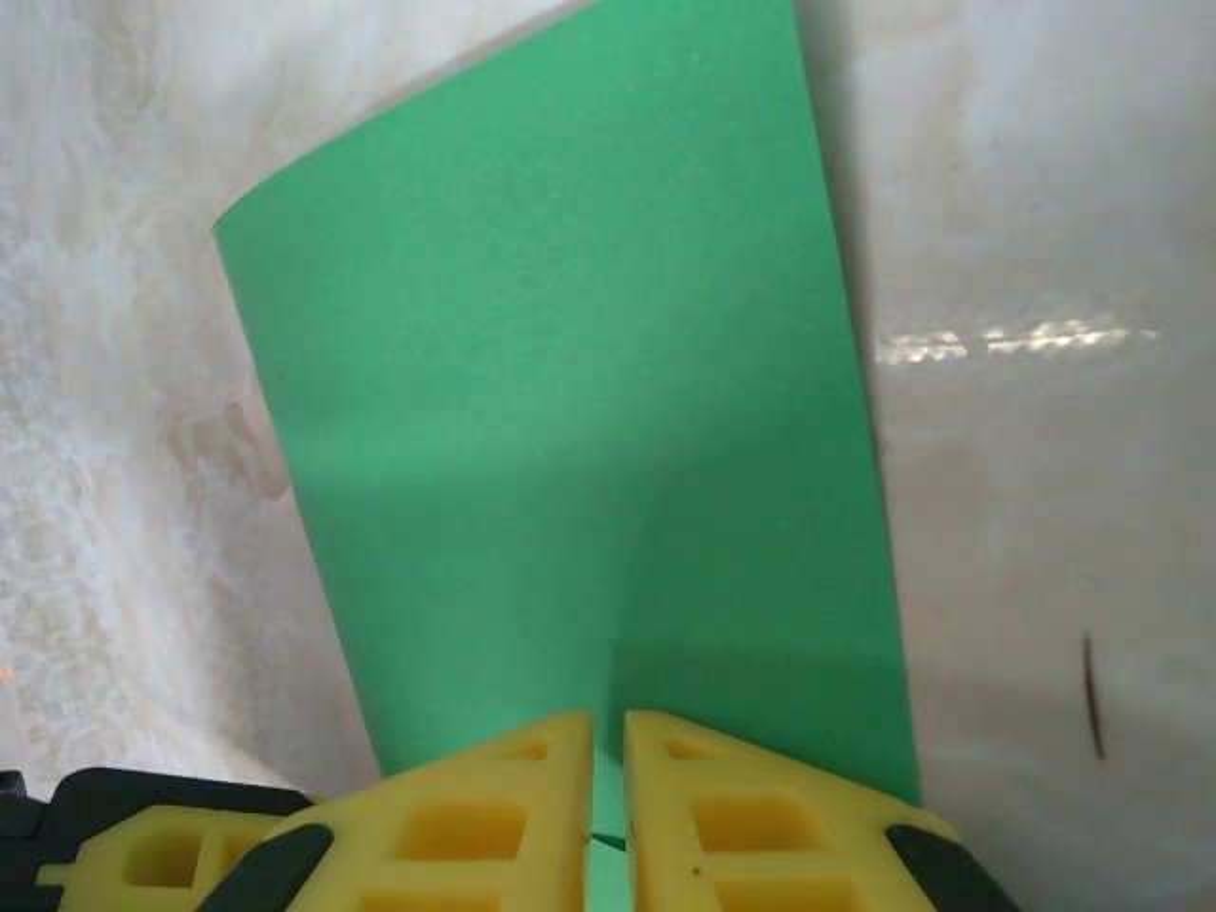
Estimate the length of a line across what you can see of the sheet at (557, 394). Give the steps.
Actual span ≈ 8.2 cm
Edge pixels: (493, 58), (621, 728)
Span in the image = sqrt((621 - 493)^2 + (728 - 58)^2) = 682 px
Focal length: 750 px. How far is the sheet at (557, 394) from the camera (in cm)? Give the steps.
Depth = focal length * actual span / span in the image = 750 * 8.2 / 682 = 9.0 cm
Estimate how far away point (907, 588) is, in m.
0.068
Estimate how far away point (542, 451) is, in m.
0.094
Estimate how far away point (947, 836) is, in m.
0.063
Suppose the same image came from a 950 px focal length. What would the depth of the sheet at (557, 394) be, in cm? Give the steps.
Depth = focal length * actual span / span in the image = 950 * 8.2 / 682 = 11.4 cm
